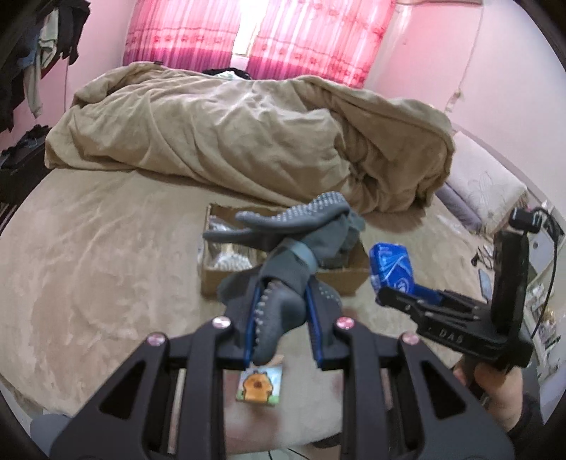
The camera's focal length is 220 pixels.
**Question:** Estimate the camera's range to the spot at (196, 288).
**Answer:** 27.5 cm

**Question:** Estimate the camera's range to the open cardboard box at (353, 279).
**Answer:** 31.3 cm

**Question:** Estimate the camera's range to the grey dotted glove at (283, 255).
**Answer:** 11.9 cm

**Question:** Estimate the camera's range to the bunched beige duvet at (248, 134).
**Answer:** 41.9 cm

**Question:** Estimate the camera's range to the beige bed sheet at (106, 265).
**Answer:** 24.1 cm

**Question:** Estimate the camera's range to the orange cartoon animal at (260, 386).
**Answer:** 19.0 cm

